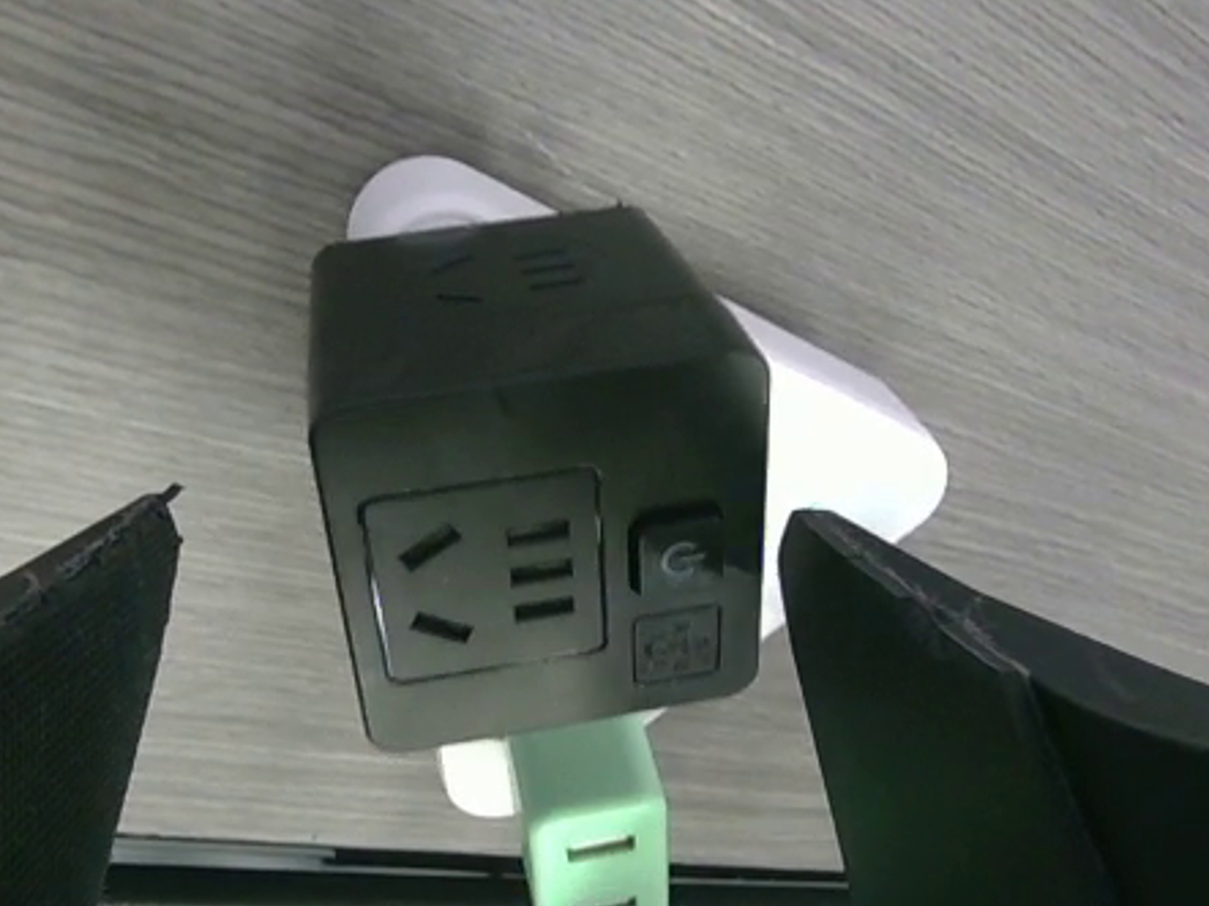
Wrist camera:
Input: Not the length, the width: how wide is the black cube-shaped plug at (x=541, y=405), in inches? Roughly is fine. Number only.
Output: 2
Input: Is the black cube-shaped plug at (x=541, y=405) or is the white socket block at (x=850, y=454) the farther one from the camera?
Output: white socket block
Input: So how far away from us is the pale green plug at (x=582, y=776) in this picture, in inches? Roughly is fine. Number only.
Output: 8
